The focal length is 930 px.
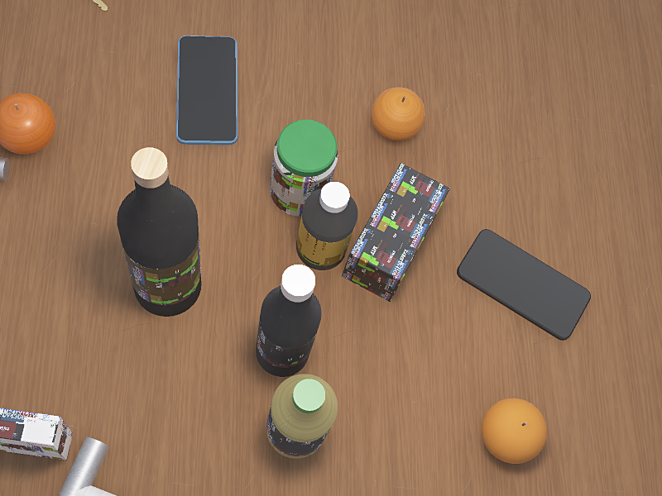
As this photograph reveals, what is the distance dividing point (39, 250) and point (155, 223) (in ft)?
0.901

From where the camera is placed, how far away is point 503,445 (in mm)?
974

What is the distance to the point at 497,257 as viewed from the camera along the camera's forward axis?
3.623 feet

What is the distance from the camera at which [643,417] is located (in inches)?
41.67

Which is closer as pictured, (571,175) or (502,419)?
(502,419)

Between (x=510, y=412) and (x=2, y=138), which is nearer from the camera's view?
(x=510, y=412)

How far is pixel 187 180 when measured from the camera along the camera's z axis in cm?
110.6

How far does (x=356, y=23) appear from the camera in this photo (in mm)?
1218

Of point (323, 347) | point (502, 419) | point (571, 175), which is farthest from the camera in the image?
point (571, 175)

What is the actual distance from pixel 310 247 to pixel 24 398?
13.64 inches

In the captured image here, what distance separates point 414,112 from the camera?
1111mm

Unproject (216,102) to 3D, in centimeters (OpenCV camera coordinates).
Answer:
(-14.1, -17.9, 114.1)

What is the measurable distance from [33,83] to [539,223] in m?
0.641

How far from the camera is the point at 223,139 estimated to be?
3.684ft

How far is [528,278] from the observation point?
3.605ft

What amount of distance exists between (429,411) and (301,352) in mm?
179

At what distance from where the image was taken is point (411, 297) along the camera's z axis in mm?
1082

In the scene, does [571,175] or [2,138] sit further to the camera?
[571,175]

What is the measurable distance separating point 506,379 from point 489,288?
0.109 metres

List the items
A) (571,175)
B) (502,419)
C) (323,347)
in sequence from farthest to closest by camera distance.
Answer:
(571,175) > (323,347) > (502,419)

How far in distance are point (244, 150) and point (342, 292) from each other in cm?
21.4

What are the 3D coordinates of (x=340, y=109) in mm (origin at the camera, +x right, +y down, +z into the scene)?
(12, -174, 1166)

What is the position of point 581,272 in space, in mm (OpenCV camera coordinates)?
(301, 29, 1118)
